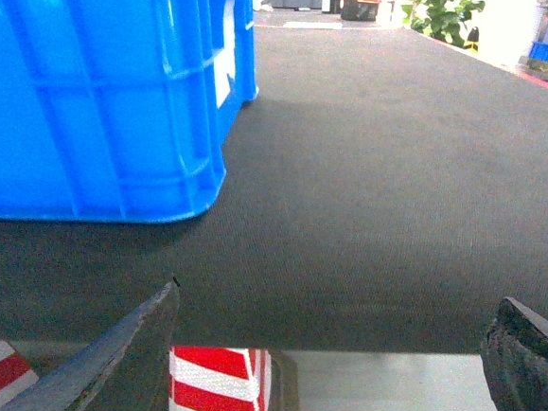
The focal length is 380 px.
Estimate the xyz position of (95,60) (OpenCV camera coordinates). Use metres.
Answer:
(-0.092, -0.075, 0.201)

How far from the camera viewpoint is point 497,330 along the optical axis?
91 mm

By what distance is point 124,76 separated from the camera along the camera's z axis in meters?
0.20

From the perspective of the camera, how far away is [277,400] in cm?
87.5

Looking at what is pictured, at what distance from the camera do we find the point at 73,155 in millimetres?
230

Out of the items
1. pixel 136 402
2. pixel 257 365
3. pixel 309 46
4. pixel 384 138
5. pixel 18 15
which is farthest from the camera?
pixel 309 46

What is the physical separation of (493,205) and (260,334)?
19.7 cm

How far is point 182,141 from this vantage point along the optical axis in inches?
9.25

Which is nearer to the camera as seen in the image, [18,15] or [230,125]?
[18,15]

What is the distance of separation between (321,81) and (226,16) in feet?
1.06

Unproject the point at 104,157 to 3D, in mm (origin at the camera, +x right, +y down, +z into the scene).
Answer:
(-100, -28, 230)

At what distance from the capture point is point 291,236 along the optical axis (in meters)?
0.24

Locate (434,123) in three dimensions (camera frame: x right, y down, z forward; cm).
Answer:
(19.0, -9.7, 44.5)

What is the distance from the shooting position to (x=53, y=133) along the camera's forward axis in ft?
0.71

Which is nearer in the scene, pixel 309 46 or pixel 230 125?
pixel 230 125

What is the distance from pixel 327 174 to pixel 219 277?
0.450 feet

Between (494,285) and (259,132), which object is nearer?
(494,285)

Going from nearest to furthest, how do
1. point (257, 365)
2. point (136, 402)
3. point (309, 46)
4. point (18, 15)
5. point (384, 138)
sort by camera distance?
point (136, 402) → point (18, 15) → point (384, 138) → point (257, 365) → point (309, 46)

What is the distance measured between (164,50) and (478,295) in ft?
0.71

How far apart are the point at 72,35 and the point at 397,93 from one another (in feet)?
1.59

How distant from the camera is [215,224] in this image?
24.8 cm

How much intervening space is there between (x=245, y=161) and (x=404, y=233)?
0.506 feet

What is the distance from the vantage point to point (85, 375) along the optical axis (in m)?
0.07
